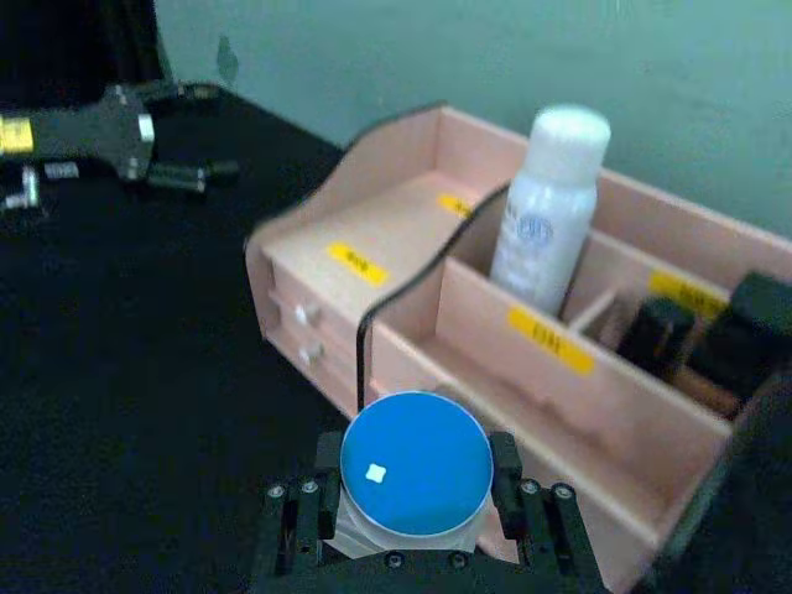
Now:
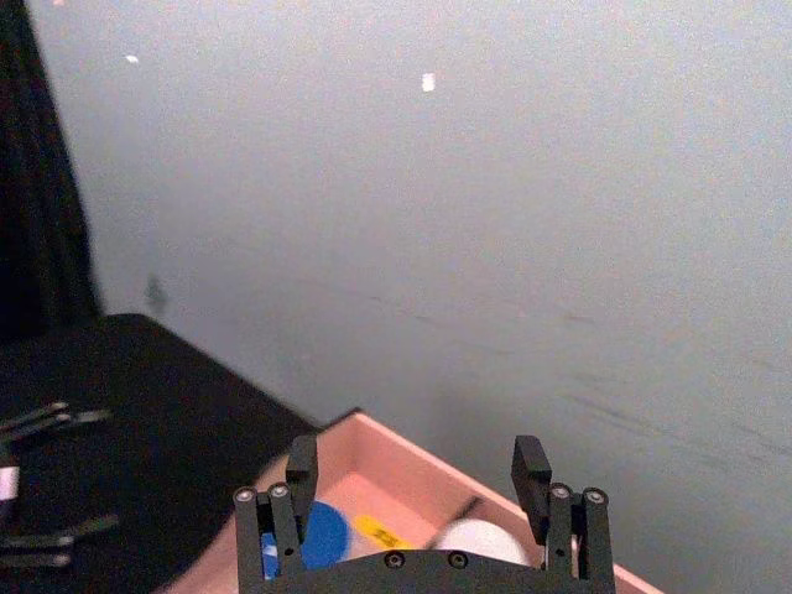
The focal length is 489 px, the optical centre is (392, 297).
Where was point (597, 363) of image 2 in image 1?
[687, 46]
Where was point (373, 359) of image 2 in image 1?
[450, 88]
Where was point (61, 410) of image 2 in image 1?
[177, 85]
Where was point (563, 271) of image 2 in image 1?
out of view
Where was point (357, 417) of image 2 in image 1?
[441, 111]
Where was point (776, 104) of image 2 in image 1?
out of view
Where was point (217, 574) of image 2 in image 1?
[322, 218]
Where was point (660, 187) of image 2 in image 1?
out of view
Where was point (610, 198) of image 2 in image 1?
out of view
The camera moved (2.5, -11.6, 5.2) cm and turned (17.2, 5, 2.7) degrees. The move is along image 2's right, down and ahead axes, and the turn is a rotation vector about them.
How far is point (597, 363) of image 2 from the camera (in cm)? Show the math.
In image 1: (687, 46)
Lens distortion: small
Corrected for the turn = (687, 46) rotated by (-17.2, -5, -2.7) degrees = (599, 207)
Parallax in y = 207 - 363 = -156 px
Pixels from centre = 207 - 297 = -90 px
Depth = (focal length · move down - pixels from centre · move ahead) / parallax = (489 · (-11.6) - (-90) · 5.2) / (-156) = (-5672.4 - (-468)) / (-156) = -5204.4 / (-156) = 33.4 cm
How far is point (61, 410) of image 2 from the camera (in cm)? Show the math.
In image 1: (177, 85)
Lens distortion: small
Corrected for the turn = (177, 85) rotated by (-17.2, -5, -2.7) degrees = (137, 249)
Parallax in y = 249 - 410 = -161 px
Pixels from centre = 249 - 297 = -48 px
Depth = (focal length · move down - pixels from centre · move ahead) / parallax = (489 · (-11.6) - (-48) · 5.2) / (-161) = (-5672.4 - (-249.6)) / (-161) = -5422.8 / (-161) = 33.7 cm
